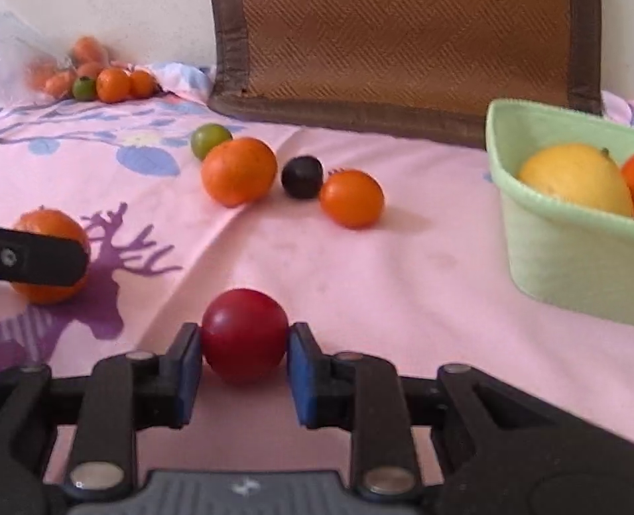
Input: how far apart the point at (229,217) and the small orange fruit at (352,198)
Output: 2.4in.
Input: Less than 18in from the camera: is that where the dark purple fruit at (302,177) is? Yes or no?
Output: Yes.
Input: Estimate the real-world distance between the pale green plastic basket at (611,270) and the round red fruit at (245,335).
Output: 5.7in.
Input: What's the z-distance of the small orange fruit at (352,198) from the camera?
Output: 9.4in.
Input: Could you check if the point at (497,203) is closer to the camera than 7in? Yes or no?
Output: No.
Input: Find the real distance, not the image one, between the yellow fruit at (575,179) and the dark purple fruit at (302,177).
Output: 5.6in.
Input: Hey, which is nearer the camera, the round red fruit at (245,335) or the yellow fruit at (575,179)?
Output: The round red fruit.
